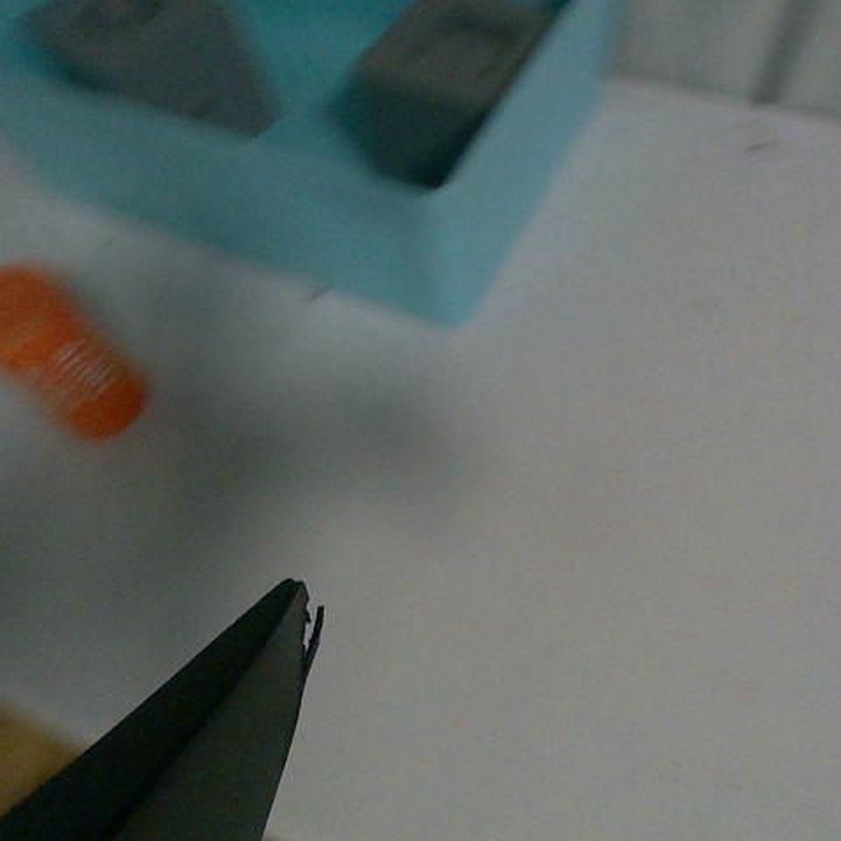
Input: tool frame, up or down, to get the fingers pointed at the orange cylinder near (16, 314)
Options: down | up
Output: down
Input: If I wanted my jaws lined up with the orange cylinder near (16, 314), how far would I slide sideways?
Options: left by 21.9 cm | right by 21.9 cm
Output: left by 21.9 cm
